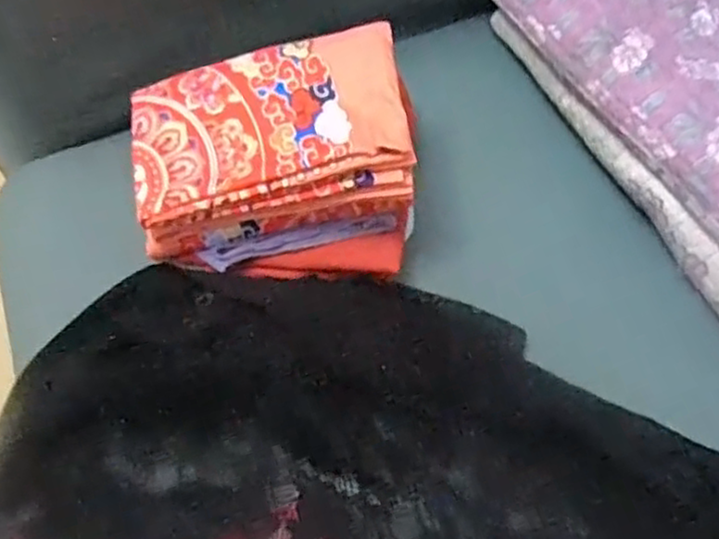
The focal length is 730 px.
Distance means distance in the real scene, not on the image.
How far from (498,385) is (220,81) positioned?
11.77 inches

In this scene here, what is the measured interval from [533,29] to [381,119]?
184 millimetres

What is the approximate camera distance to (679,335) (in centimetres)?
59.4

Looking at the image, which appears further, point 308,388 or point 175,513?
point 308,388

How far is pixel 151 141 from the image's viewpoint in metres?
0.53

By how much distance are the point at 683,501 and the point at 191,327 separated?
357 mm

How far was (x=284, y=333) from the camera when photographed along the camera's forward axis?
53.8 cm

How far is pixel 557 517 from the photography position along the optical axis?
0.48m

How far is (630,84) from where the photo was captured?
1.805 feet

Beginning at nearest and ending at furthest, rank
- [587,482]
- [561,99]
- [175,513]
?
[175,513] → [587,482] → [561,99]

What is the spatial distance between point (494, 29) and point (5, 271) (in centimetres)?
47.4

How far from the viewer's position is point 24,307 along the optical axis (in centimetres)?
58.9

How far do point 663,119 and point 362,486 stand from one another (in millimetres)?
335

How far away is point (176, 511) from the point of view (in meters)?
0.45

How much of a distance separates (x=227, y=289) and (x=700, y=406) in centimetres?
37.6

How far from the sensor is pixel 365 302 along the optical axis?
551 millimetres

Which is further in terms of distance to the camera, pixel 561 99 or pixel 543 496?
pixel 561 99

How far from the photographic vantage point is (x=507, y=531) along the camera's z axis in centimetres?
48.1

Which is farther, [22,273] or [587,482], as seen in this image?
[22,273]

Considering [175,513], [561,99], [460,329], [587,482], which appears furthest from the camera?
[561,99]

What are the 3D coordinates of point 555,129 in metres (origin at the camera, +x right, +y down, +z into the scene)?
(0.170, -0.122, 0.642)

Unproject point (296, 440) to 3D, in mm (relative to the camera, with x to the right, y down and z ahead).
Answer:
(-45, 120, 506)

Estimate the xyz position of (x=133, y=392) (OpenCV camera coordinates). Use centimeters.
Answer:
(-15.9, 8.6, 50.4)
